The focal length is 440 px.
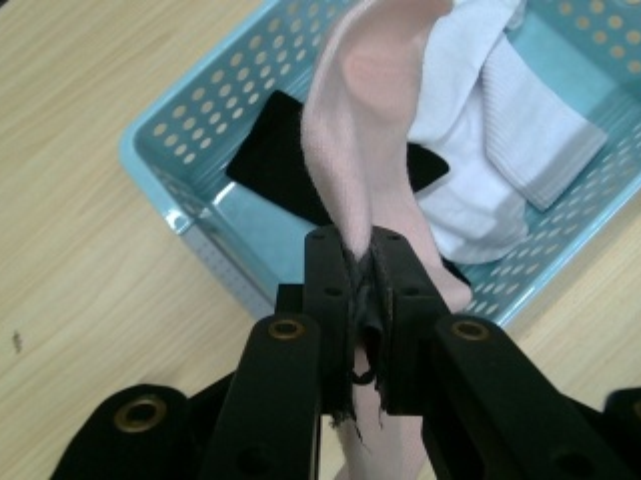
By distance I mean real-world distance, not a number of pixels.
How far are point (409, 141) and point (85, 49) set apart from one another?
0.849 ft

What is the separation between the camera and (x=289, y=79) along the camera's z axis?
0.311m

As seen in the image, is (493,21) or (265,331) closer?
(265,331)

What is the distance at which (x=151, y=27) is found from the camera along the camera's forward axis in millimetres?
332

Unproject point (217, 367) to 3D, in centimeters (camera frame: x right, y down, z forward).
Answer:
(-7.1, 8.7, 29.7)

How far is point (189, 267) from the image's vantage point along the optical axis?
1.005 ft

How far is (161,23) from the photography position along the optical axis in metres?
0.332

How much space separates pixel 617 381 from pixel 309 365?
306mm

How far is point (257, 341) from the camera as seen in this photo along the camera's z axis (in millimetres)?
70

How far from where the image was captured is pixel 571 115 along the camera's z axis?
11.82 inches

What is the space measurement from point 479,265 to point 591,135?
0.117 m

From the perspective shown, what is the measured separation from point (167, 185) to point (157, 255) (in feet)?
0.284

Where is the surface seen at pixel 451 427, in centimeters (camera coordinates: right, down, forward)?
(2.1, 3.1, 7.1)

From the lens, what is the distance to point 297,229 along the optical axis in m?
0.304

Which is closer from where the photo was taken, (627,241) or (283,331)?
(283,331)

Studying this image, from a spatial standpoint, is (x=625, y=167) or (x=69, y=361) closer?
(x=625, y=167)

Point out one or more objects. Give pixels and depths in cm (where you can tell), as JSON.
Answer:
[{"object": "white sock", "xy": [499, 151], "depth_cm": 29.1}, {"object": "black sock", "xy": [279, 165], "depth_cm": 30.3}, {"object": "basket", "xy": [181, 191]}]

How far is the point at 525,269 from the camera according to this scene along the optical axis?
0.774ft
